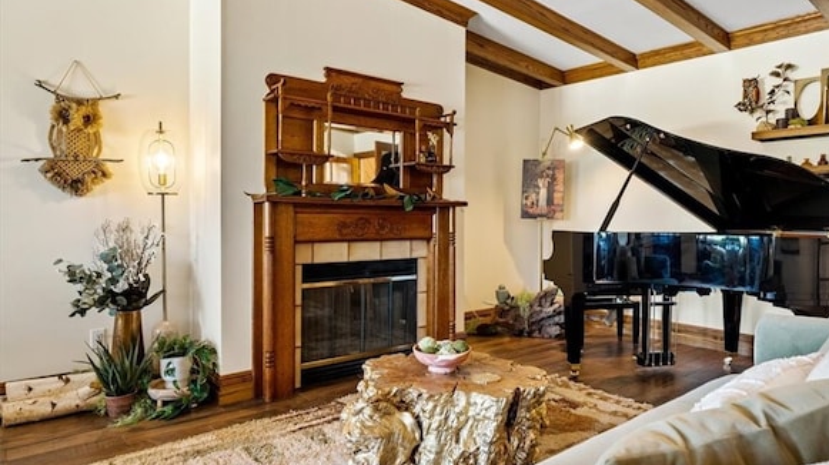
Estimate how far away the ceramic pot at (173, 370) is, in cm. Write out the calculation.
Edges: (179, 356), (179, 389)
Real size ≈ 20.8 cm
Size in pixels = 389 - 356 = 33 px
Focal length ≈ 520 px
Distance from the camera = focal length · real size / size in pixels = 520 · 20.8 / 33 = 327.8 cm
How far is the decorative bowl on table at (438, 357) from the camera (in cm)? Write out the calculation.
Edges: (412, 353), (467, 358)
Real size ≈ 24.0 cm
Size in pixels = √((467 - 412)² + (358 - 353)²) = 55 px
Distance from the camera = focal length · real size / size in pixels = 520 · 24.0 / 55 = 226.9 cm
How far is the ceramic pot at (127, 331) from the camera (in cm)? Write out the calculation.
Edges: (126, 310), (126, 356)
Real size ≈ 28.3 cm
Size in pixels = 356 - 310 = 46 px
Distance from the camera = focal length · real size / size in pixels = 520 · 28.3 / 46 = 319.9 cm
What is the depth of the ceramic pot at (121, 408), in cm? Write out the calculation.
Edges: (104, 401), (134, 401)
Real size ≈ 17.8 cm
Size in pixels = 134 - 104 = 30 px
Distance from the camera = focal length · real size / size in pixels = 520 · 17.8 / 30 = 308.5 cm
